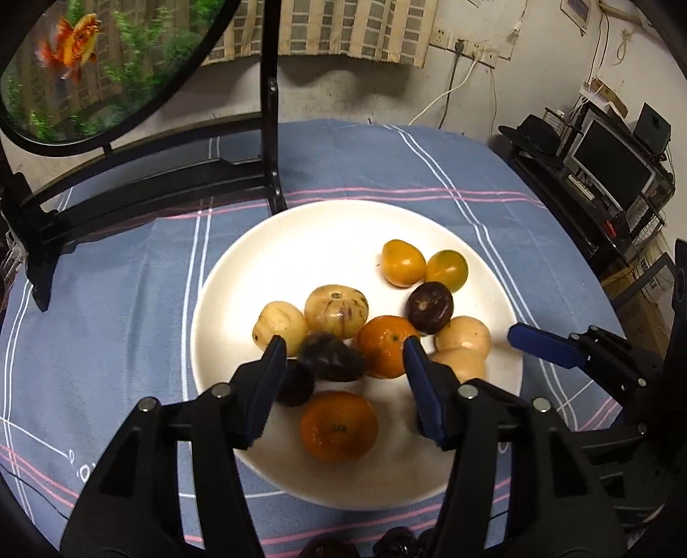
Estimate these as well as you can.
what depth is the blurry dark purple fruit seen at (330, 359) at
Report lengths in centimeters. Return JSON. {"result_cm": 14.3}
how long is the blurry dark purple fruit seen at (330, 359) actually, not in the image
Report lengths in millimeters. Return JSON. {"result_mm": 40}
